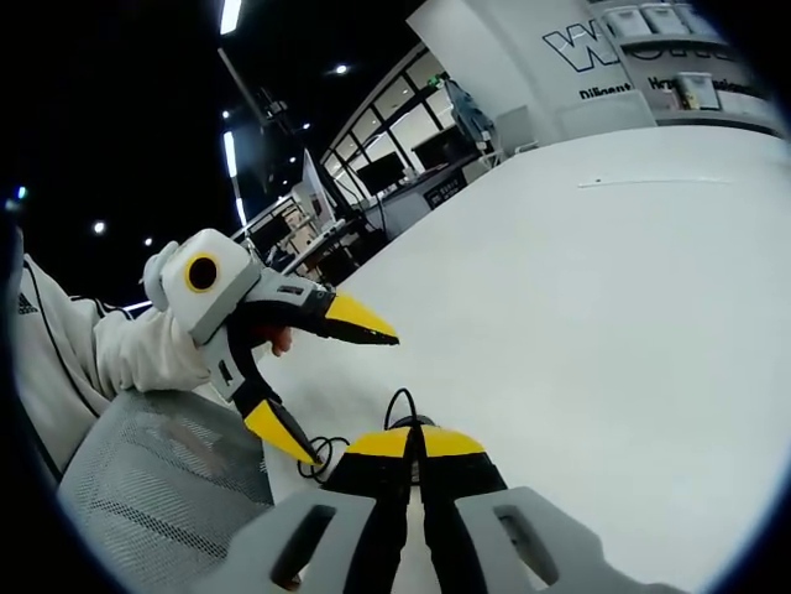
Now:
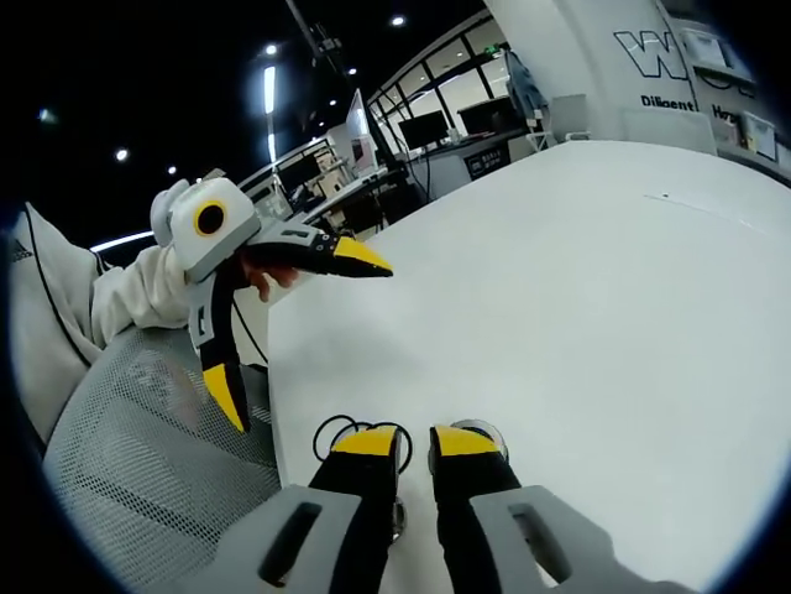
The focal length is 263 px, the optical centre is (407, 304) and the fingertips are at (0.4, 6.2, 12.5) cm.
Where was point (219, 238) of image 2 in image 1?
[216, 292]
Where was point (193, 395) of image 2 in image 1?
[201, 447]
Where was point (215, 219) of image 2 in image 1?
[208, 273]
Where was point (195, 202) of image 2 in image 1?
[185, 258]
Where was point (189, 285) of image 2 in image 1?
[198, 347]
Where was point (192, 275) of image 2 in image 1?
[196, 337]
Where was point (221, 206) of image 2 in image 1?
[212, 257]
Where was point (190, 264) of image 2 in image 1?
[191, 325]
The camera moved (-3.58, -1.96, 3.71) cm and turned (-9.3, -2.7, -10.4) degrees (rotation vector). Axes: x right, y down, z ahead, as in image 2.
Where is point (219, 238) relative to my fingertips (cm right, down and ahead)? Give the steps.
In image 1: (216, 292)
Lens distortion: too large to triangulate
Depth by eye ≈ 16.4 cm
Right of the camera ≈ -14.8 cm
Down from the camera ≈ -5.2 cm
From the fingertips = (right, down, depth) − fingertips = (-14.8, -5.2, 16.4) − (0.4, 6.2, 12.5) = (-15.2, -11.4, 3.9) cm
Between the fingers? no
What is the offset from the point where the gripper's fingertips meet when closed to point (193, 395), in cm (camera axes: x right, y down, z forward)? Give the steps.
In image 1: (201, 447)
Lens distortion: too large to triangulate
Depth by eye ≈ 19.8 cm
Right of the camera ≈ -22.8 cm
Down from the camera ≈ 9.7 cm
From the fingertips = (right, down, depth) − fingertips = (-22.8, 9.7, 19.8) − (0.4, 6.2, 12.5) = (-23.2, 3.5, 7.3) cm
Between the fingers? no
